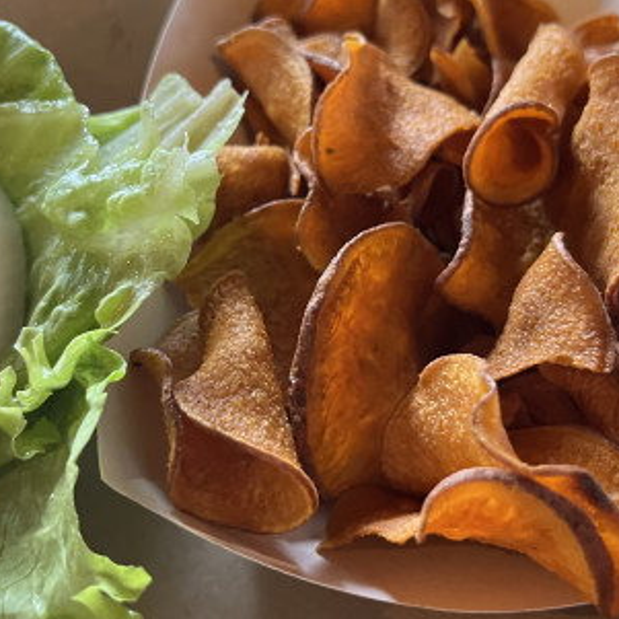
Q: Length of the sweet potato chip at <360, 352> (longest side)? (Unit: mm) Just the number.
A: 54
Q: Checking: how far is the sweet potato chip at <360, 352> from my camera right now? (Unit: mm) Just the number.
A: 296
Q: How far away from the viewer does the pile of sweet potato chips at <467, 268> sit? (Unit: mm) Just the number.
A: 306
